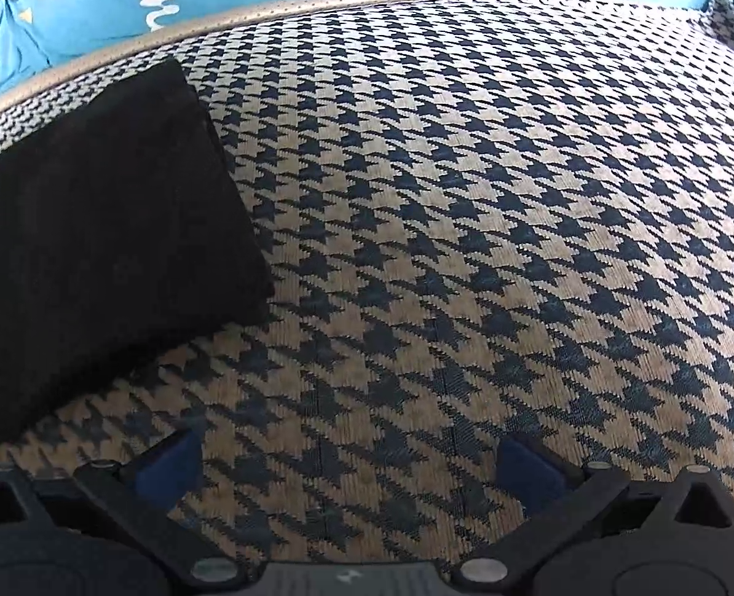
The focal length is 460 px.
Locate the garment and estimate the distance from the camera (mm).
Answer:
[99,258], 180 mm

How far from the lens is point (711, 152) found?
23.5cm

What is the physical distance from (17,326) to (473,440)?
0.682ft

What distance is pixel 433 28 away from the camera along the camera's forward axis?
1.098 feet

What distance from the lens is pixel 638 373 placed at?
158 millimetres

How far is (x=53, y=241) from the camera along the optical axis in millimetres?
191

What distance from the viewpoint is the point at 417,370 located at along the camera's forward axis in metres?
0.17

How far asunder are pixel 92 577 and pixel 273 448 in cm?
11.0

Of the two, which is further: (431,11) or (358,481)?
(431,11)

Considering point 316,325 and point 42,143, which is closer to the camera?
point 316,325

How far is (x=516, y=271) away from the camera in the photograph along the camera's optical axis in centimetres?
19.3

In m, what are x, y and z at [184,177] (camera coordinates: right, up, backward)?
(-0.083, 0.056, -0.193)

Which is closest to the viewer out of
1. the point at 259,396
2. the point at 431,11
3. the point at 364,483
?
the point at 364,483

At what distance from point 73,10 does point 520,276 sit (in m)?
0.51

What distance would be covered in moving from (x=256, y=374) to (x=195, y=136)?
4.94 inches

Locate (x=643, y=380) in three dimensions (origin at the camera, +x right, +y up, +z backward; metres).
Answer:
(0.110, -0.031, -0.156)

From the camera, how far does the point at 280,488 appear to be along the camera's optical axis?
0.476ft

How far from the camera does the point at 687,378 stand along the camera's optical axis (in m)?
0.15
